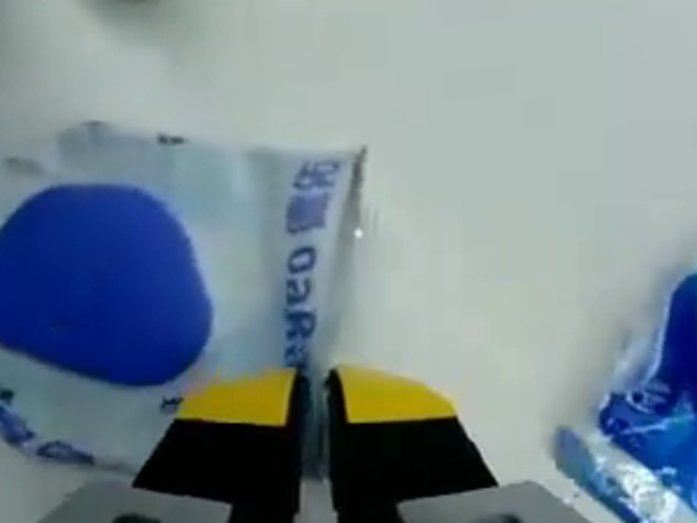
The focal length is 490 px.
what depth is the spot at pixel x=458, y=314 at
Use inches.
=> 6.0 inches
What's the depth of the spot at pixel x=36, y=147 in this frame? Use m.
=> 0.193 meters
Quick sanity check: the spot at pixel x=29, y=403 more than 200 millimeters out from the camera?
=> nope
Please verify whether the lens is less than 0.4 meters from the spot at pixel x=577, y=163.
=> yep
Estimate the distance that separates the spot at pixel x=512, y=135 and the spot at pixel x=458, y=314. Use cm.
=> 7.2 centimeters
